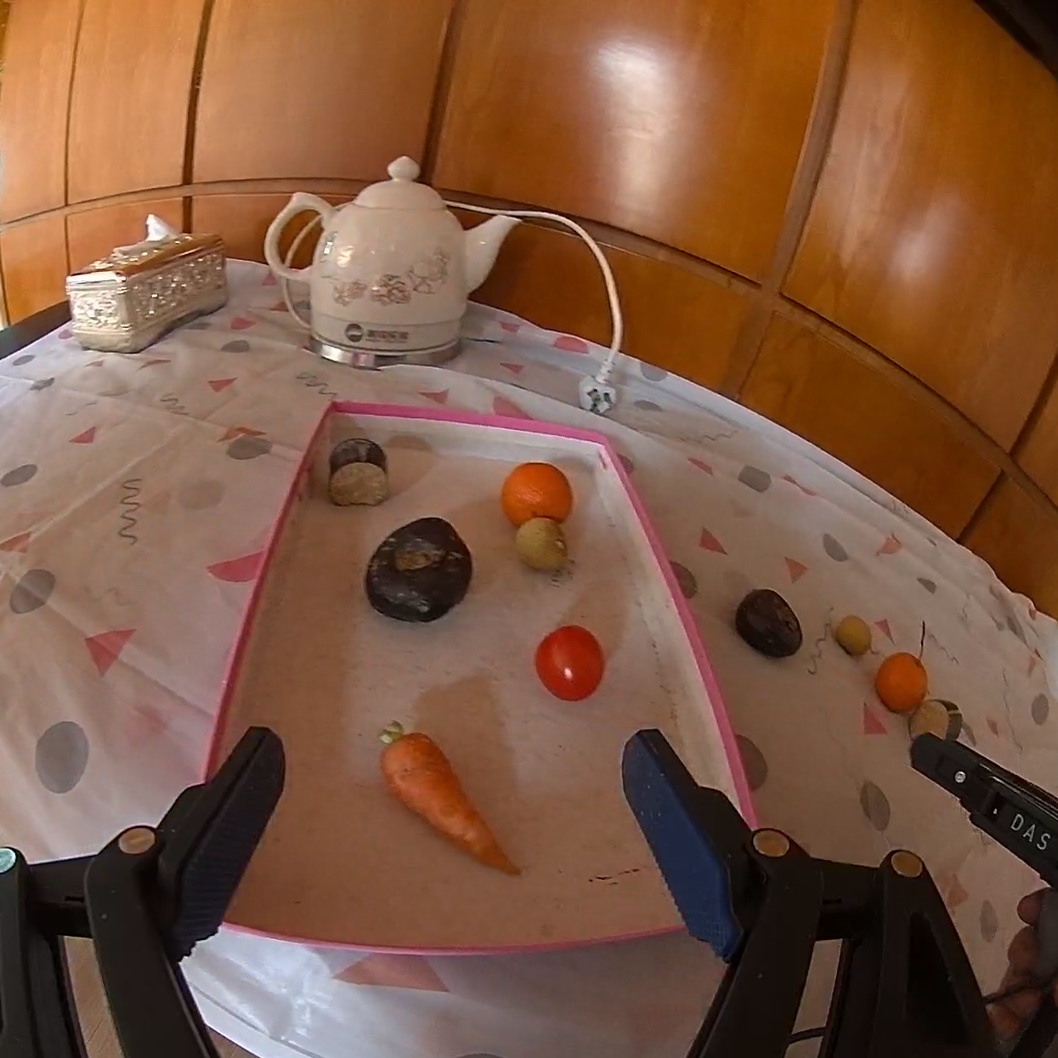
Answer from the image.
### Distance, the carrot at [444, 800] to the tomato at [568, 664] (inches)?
Just about 2.9 in.

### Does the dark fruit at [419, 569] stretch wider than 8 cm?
No

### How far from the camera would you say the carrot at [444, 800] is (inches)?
The camera is 6.4 in from the carrot at [444, 800].

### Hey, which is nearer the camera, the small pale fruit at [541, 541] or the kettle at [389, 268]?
The small pale fruit sits closer.

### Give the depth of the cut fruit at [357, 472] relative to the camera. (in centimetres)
The cut fruit at [357, 472] sits about 27.1 cm away.

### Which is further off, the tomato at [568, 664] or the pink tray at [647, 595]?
That would be the pink tray.

